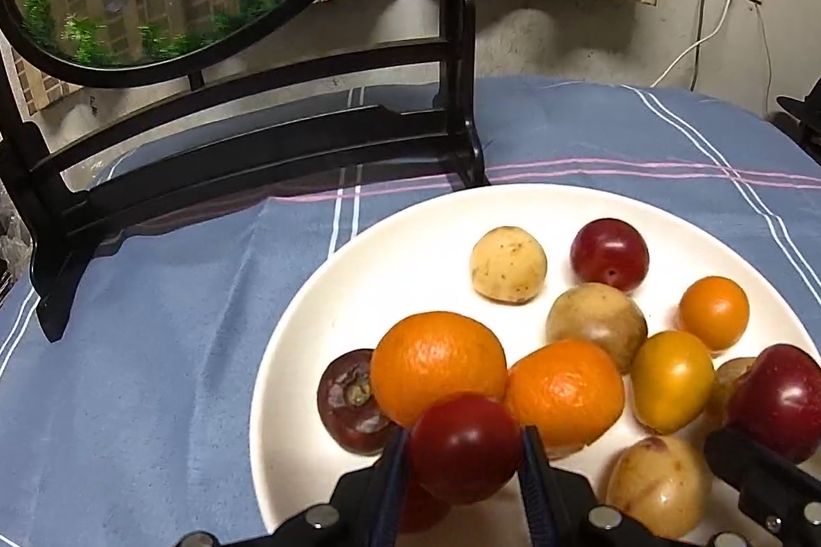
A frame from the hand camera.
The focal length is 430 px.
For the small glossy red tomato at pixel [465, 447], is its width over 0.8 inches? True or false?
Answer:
True.
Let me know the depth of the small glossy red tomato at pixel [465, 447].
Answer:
Maybe 104 millimeters.
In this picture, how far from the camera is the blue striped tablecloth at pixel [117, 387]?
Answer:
178 millimeters.
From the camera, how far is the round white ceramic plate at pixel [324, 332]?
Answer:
That's 184 millimeters.
